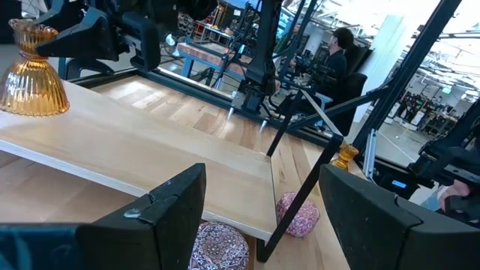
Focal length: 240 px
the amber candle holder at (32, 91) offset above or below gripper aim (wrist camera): up by 13 mm
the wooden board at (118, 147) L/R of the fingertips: left
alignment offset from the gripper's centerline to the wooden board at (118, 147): left by 166 mm, then down by 61 mm
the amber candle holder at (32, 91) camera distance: 267 mm
